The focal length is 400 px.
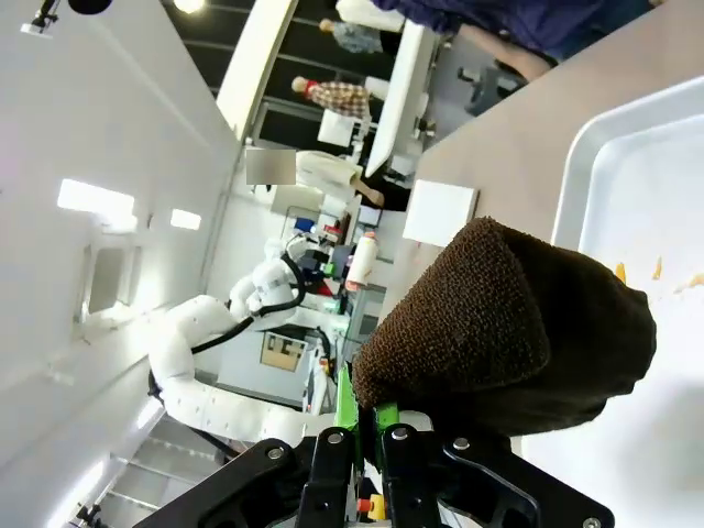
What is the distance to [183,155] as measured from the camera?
11.181 feet

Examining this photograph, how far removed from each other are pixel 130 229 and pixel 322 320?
1.681 metres

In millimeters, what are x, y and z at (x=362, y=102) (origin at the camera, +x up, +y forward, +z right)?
(1740, 3924, 107)

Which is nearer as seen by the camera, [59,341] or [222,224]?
[59,341]

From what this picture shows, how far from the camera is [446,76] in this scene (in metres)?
3.269

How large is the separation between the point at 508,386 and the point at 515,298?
0.030 metres

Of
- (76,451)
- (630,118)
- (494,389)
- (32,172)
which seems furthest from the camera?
(76,451)

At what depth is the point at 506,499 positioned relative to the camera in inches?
3.05

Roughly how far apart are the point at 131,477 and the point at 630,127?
4.143 meters

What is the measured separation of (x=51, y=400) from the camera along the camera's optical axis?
197.3 centimetres

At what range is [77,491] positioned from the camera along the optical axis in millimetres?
2297

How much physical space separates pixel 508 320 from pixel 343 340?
2229 mm

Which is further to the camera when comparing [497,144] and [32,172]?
[32,172]

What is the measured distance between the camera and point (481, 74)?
2.065 meters

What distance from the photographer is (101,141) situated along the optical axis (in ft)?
6.770

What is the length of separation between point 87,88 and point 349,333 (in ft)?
6.864

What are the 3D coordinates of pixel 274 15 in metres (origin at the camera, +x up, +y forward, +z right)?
(3.537, 4.737, -1.077)

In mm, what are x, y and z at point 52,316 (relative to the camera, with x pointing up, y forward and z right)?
(-270, 1932, -1797)

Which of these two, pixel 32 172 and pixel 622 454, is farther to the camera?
pixel 32 172

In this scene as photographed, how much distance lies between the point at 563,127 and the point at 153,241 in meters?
3.441

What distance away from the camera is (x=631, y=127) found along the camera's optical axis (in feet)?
0.949

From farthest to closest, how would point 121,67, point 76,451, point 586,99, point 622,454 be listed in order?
point 76,451 → point 121,67 → point 586,99 → point 622,454

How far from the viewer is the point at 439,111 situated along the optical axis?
354.3cm
